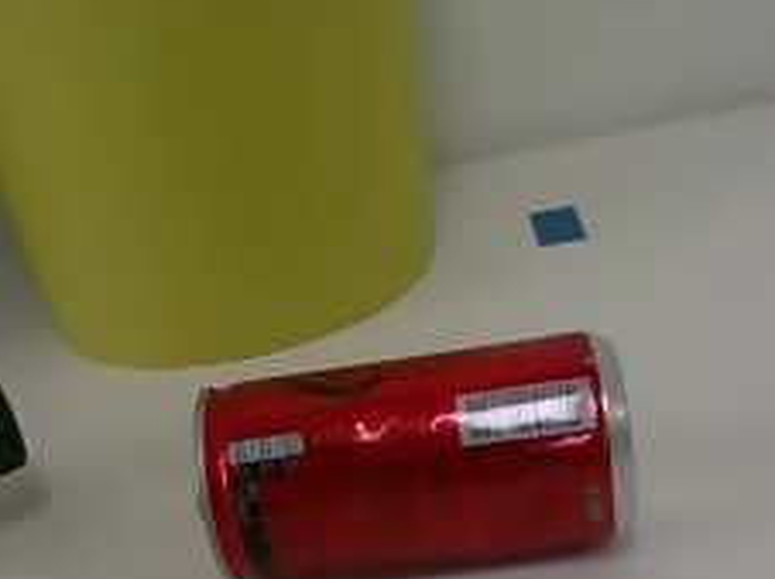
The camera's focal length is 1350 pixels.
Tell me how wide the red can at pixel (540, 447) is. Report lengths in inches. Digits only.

2

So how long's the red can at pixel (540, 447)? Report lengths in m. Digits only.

0.10

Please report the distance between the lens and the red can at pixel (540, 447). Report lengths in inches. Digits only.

13

